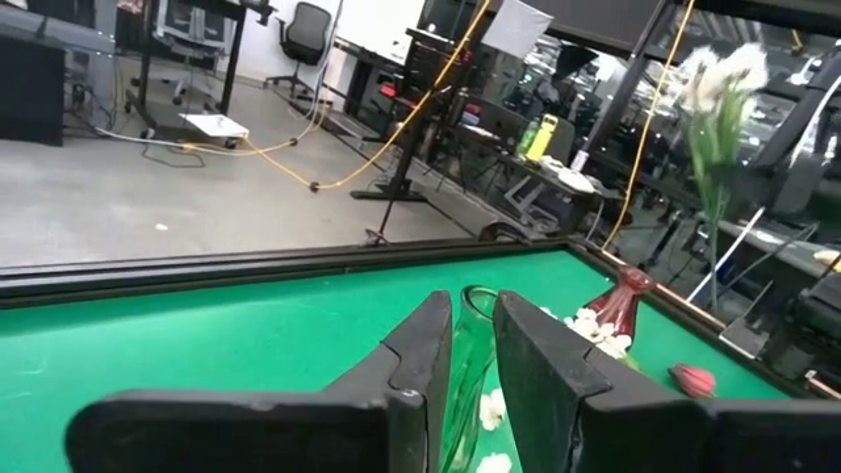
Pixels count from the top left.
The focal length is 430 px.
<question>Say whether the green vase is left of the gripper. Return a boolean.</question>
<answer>False</answer>
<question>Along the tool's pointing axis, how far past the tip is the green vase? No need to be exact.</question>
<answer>About 9 cm.</answer>
